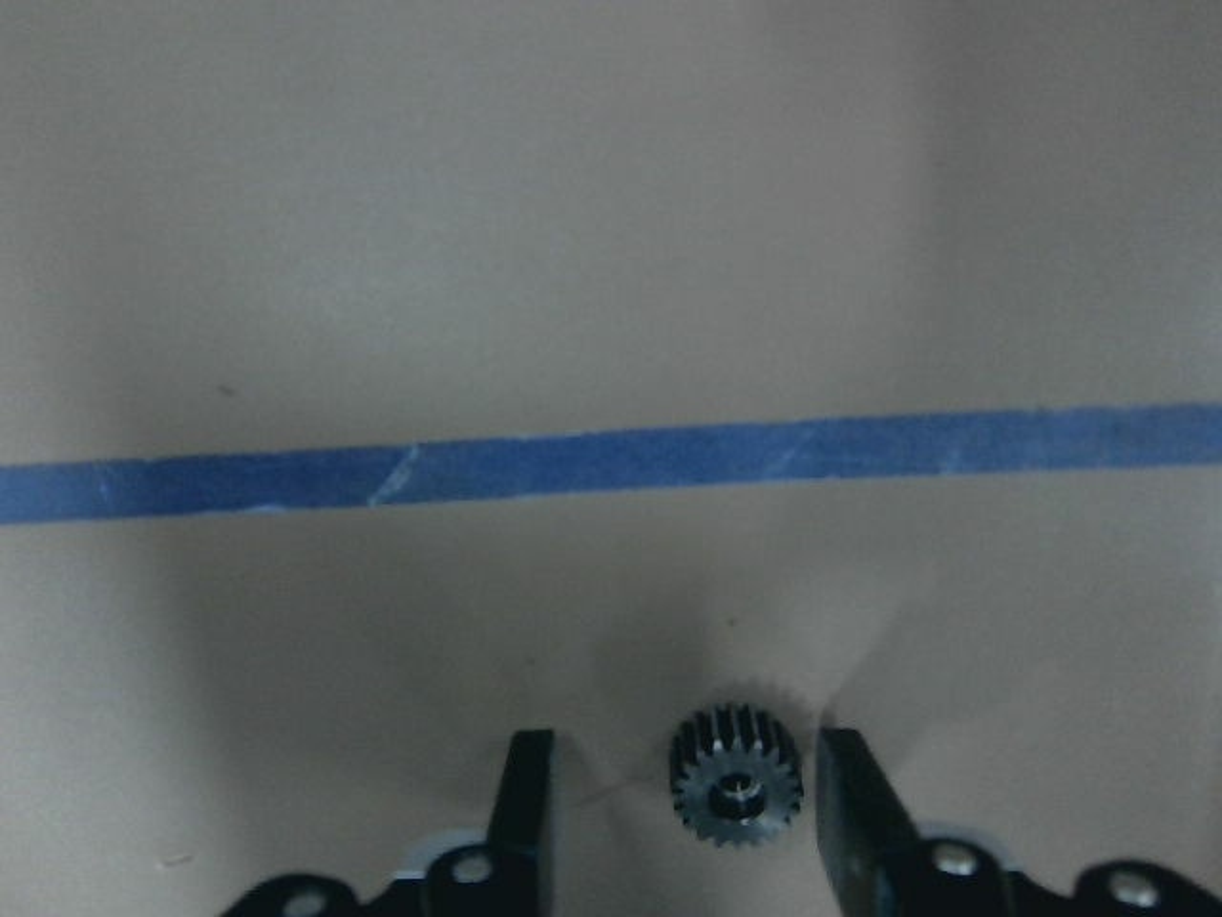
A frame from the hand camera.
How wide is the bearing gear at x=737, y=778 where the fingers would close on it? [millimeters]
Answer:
22 mm
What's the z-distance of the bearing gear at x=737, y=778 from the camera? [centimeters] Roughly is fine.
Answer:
15 cm
